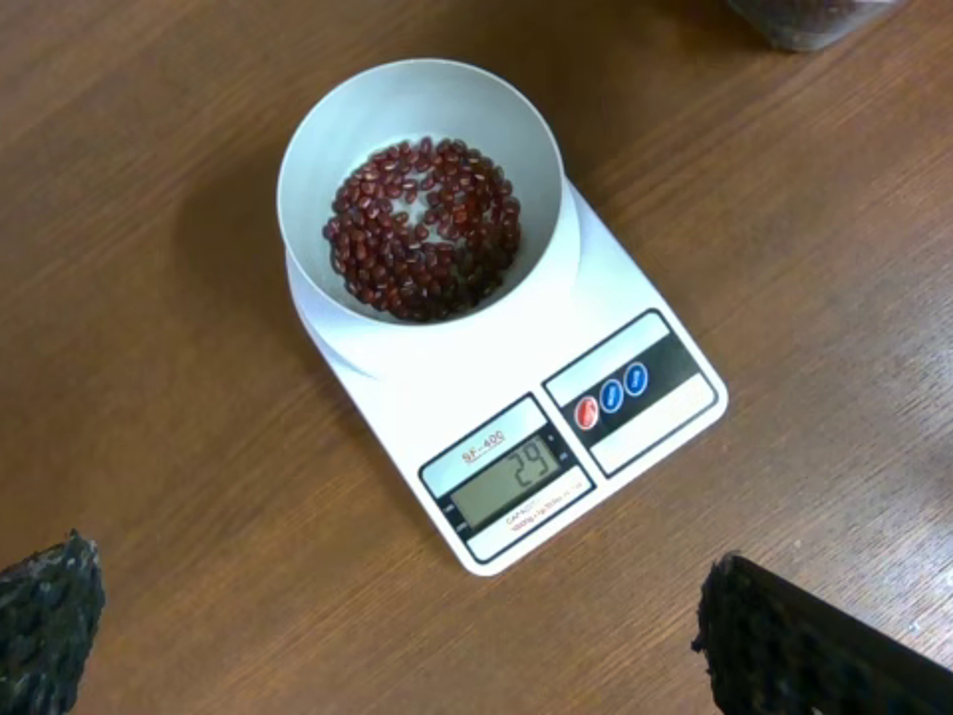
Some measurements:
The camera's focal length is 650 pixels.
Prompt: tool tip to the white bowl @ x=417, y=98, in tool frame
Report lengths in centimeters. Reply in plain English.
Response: You'd move 0.3 cm right, 5.0 cm up and 24.6 cm forward.

